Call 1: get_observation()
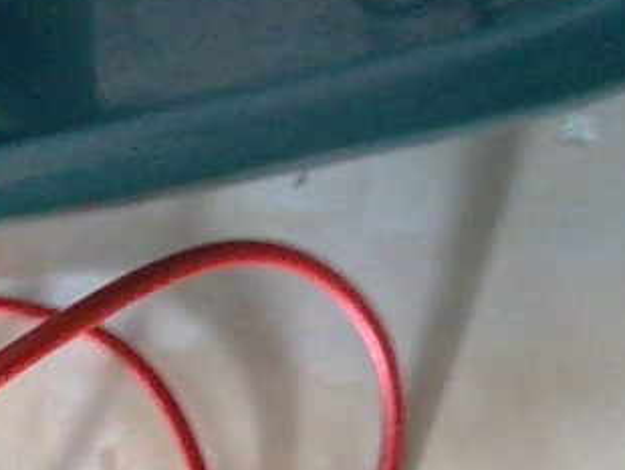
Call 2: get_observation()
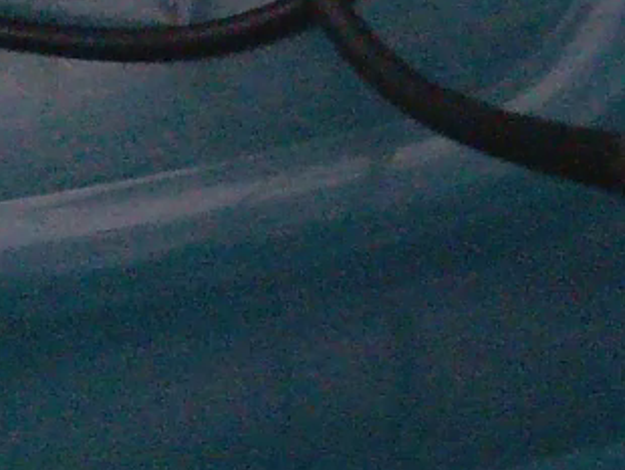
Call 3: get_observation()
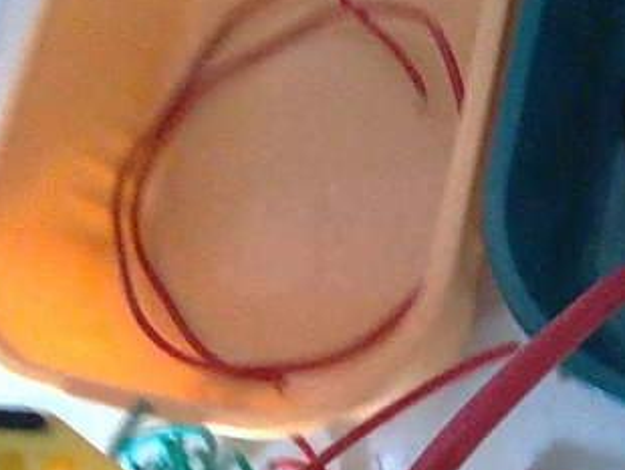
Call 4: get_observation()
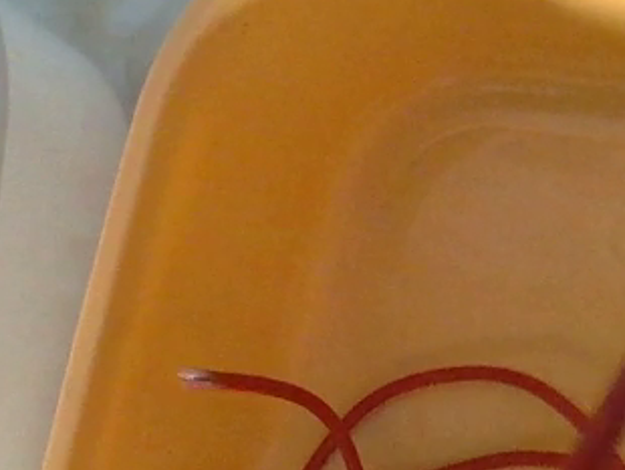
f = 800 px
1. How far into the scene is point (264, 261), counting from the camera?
Approximately 167 millimeters.
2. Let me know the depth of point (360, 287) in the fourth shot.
That's 182 millimeters.
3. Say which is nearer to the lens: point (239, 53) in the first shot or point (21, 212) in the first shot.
It's point (21, 212) in the first shot.
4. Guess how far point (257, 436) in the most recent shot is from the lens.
180 millimeters, roughly.
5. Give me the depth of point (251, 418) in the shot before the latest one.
Its depth is about 190 millimeters.
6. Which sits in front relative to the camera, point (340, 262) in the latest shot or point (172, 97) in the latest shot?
point (172, 97) in the latest shot
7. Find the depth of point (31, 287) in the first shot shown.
140 millimeters from the camera.
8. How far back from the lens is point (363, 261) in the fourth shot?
Around 182 millimeters.
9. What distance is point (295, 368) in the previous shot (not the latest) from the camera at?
Somewhere near 258 millimeters.
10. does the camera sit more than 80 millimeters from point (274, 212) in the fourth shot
Yes.
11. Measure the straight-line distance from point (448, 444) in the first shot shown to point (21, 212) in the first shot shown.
Just about 76 millimeters.
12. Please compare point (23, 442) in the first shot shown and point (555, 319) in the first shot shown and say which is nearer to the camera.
Point (555, 319) in the first shot shown.
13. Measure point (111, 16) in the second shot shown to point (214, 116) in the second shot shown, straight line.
Best guess: 16 millimeters.
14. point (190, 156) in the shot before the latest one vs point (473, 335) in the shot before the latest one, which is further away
point (190, 156) in the shot before the latest one
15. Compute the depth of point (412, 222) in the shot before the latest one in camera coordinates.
I'd say 259 millimeters.
